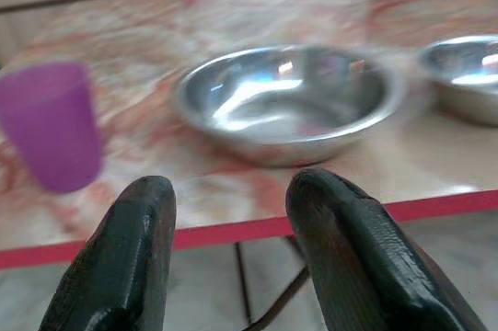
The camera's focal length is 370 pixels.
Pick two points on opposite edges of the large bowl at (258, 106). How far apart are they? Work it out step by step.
Physical size ≈ 15.7 cm
Opposite edges: (180, 109), (399, 101)
Apparent size = sqrt((399 - 180)^2 + (109 - 101)^2) = 219 px
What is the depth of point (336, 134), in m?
0.232
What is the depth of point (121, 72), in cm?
48.2
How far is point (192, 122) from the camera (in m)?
0.268
